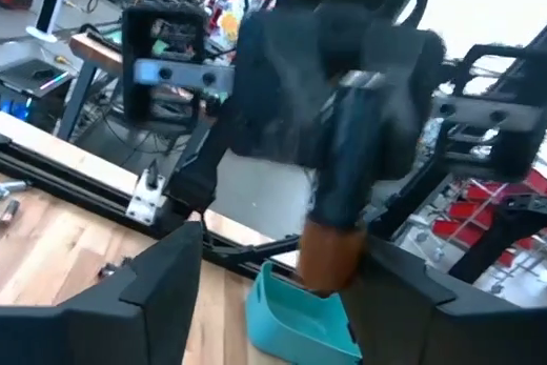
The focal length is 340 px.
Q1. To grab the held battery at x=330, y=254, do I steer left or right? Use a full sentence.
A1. The side of the gripper that the held battery at x=330, y=254 is on is the right.

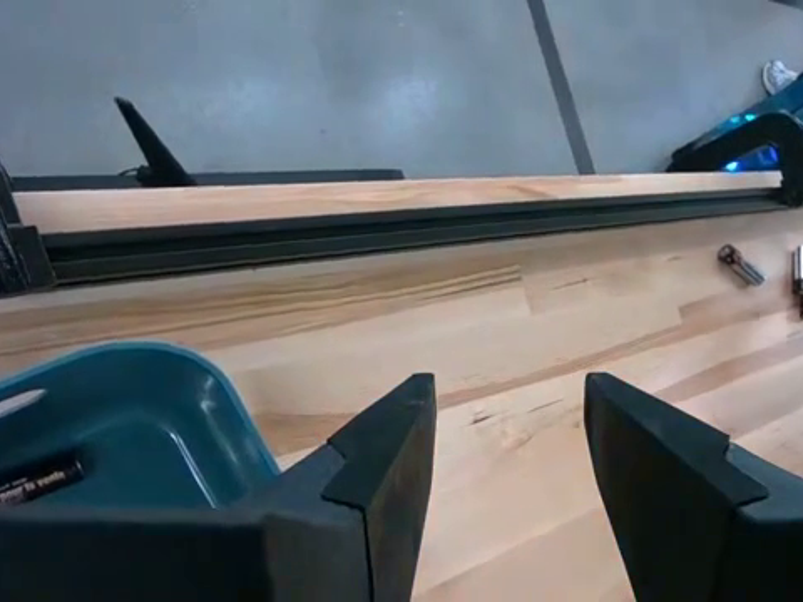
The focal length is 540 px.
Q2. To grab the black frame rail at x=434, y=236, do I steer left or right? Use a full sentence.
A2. The side of the gripper that the black frame rail at x=434, y=236 is on is the left.

